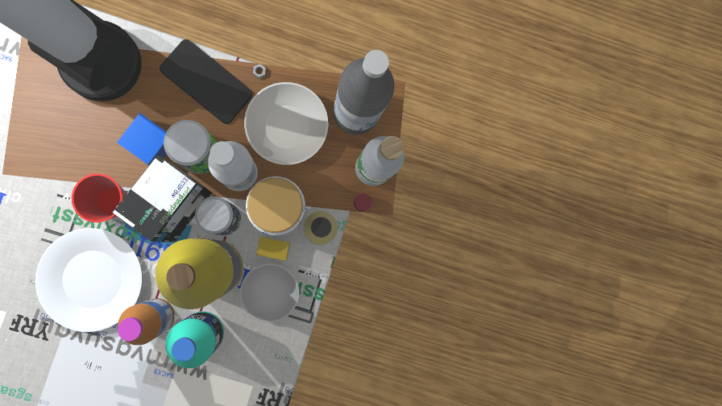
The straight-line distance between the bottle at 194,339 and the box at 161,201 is 19 centimeters.
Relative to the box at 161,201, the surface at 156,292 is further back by 16 centimeters.
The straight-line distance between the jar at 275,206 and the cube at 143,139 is 24 centimeters.
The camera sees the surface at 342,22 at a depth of 184 centimeters.
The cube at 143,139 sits 101 centimeters from the camera.
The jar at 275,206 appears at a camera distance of 94 centimeters.
